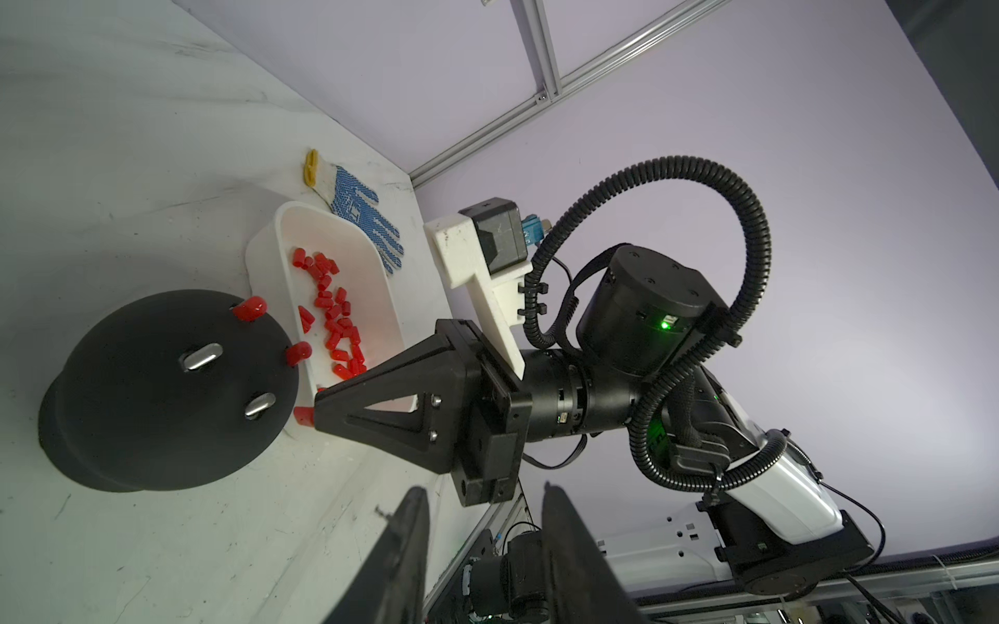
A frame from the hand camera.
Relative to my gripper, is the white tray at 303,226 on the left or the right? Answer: left
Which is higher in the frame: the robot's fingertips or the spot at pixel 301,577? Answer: the robot's fingertips
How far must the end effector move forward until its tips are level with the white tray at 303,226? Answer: 35.2 cm
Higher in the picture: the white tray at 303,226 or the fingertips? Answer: the white tray at 303,226
